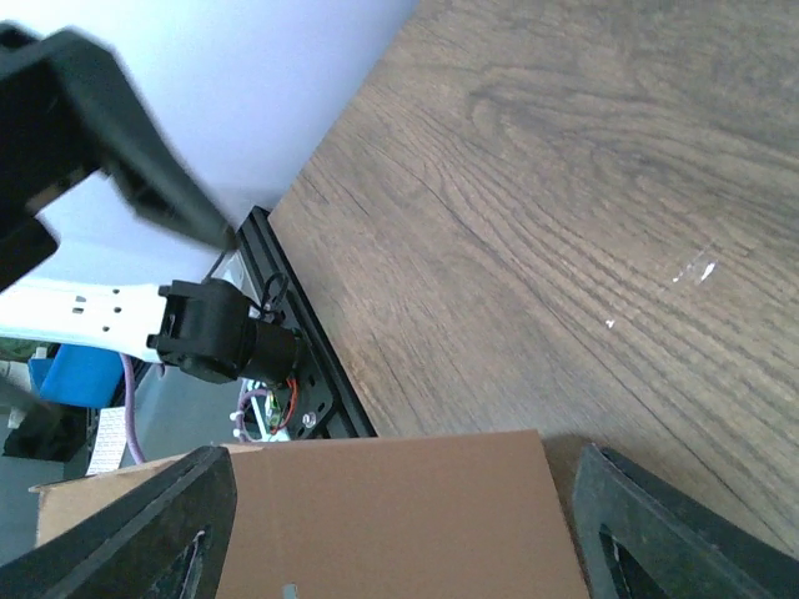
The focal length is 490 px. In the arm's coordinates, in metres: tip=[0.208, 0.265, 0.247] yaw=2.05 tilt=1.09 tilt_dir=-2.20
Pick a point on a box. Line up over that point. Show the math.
Box: at (433, 517)
Going straight down, the gripper lands at: (694, 522)
Offset right in the image ≈ -0.073 m
Offset up in the image ≈ 0.000 m
Image right, in the arm's axes = (cos(yaw), sin(yaw)) = (cos(2.05), sin(2.05)) = (-0.461, 0.887)
Image up, in the arm's axes = (-sin(yaw), cos(yaw)) = (-0.887, -0.461)
Move = offset right × image right + offset up × image up = -0.073 × (-0.461, 0.887) + 0.000 × (-0.887, -0.461) = (0.034, -0.065) m
New position = tip + move = (0.208, 0.265) + (0.034, -0.065) = (0.242, 0.200) m
Distance to move = √(0.034² + (-0.065)²) = 0.073 m
Lined up to begin with (within 0.02 m)? 0.073 ≥ 0.02, so no
